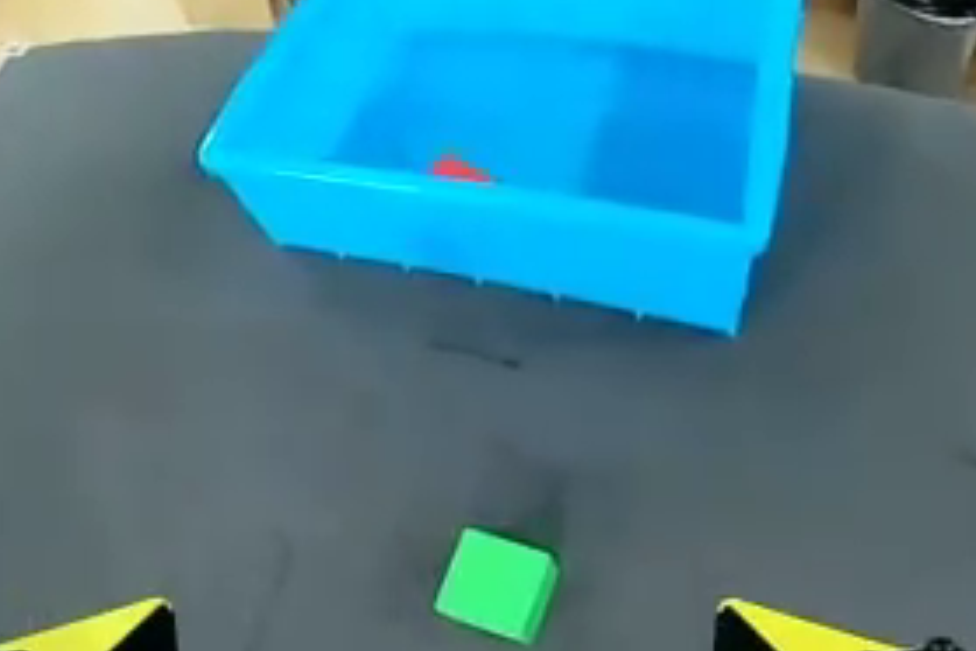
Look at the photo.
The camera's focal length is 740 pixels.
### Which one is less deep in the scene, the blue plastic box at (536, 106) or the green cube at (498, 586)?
The green cube

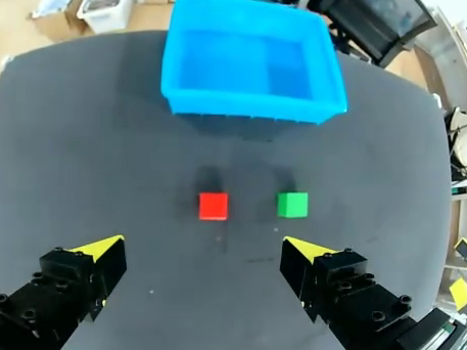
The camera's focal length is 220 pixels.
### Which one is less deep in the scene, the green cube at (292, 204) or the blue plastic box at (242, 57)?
The green cube

